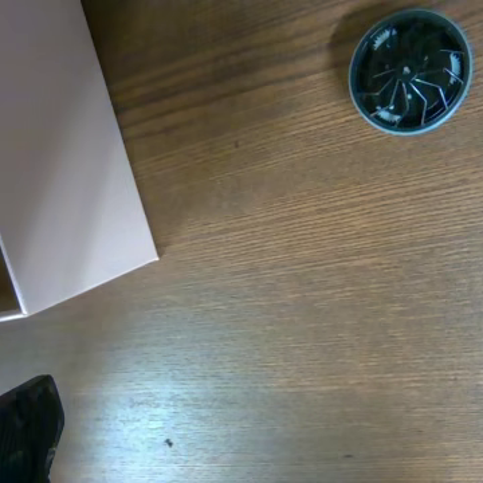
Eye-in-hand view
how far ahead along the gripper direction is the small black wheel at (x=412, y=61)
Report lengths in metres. 0.130 metres
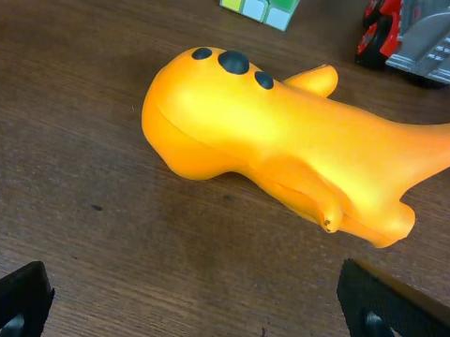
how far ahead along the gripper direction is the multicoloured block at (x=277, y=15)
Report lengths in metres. 0.187 metres
